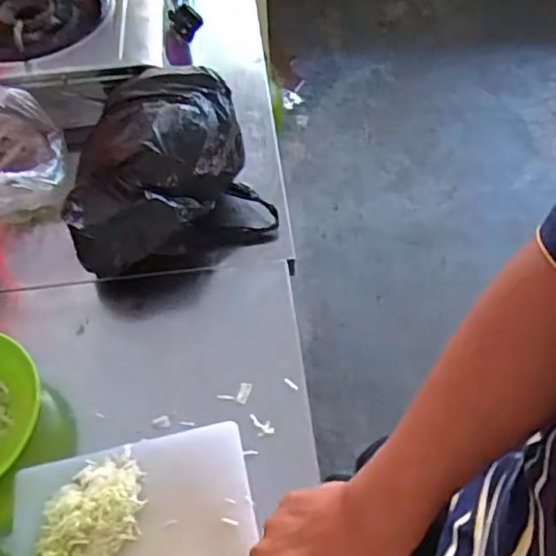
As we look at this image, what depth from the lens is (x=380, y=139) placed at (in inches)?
72.05

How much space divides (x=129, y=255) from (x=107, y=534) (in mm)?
264

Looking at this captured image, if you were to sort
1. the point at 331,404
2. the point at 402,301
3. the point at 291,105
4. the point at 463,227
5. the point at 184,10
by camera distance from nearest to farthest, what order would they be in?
1. the point at 184,10
2. the point at 331,404
3. the point at 402,301
4. the point at 463,227
5. the point at 291,105

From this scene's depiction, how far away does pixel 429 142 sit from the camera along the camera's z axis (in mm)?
1838

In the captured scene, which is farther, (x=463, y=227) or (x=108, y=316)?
(x=463, y=227)

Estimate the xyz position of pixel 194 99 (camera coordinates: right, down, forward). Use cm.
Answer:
(-9.4, -20.1, 66.5)

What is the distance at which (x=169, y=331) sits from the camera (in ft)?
2.092

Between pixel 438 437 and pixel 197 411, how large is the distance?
26.5 centimetres

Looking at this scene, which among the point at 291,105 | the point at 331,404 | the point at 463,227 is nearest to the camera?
the point at 331,404

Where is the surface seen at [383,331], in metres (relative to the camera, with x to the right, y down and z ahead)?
(0.265, 0.133, 1.480)

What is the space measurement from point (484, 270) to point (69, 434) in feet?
4.314

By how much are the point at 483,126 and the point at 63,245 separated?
153.9cm

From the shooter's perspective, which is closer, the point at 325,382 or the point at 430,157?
the point at 325,382

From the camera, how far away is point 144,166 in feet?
2.074

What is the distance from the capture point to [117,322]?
64.2 centimetres

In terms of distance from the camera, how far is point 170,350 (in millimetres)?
623

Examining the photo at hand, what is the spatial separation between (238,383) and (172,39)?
19.27 inches

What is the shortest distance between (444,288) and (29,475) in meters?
1.237

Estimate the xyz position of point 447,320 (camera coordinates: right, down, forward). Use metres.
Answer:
(0.440, 0.110, 1.531)

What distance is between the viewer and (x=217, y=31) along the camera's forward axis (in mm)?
1617

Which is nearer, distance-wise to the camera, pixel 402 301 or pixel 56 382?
pixel 56 382

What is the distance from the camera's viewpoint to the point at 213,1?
1504 millimetres

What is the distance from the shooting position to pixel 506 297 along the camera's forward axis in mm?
367
